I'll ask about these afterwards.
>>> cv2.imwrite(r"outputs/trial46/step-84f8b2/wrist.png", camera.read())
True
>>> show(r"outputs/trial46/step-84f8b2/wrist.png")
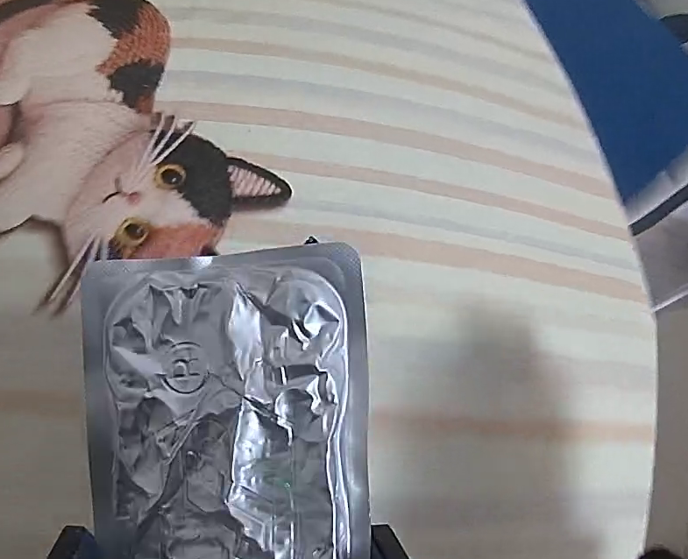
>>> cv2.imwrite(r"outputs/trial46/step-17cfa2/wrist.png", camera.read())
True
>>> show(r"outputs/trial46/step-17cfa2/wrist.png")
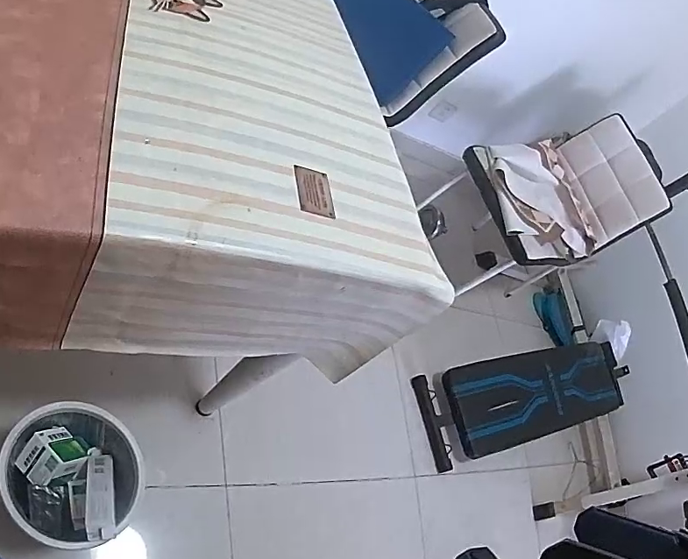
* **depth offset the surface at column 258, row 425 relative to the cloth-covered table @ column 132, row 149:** 70.4cm
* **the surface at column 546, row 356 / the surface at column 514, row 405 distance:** 27.0cm
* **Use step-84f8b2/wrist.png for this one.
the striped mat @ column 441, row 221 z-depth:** 34.3cm
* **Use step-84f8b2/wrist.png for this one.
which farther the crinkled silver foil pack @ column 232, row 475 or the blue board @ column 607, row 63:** the blue board
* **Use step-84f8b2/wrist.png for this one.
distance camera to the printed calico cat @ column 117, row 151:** 30.3cm
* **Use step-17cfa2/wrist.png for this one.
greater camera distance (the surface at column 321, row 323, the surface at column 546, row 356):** the surface at column 546, row 356
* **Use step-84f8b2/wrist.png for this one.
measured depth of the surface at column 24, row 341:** 23.9cm
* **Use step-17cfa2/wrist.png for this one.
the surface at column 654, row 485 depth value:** 163.0cm
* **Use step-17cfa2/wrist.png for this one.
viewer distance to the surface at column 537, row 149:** 174.9cm
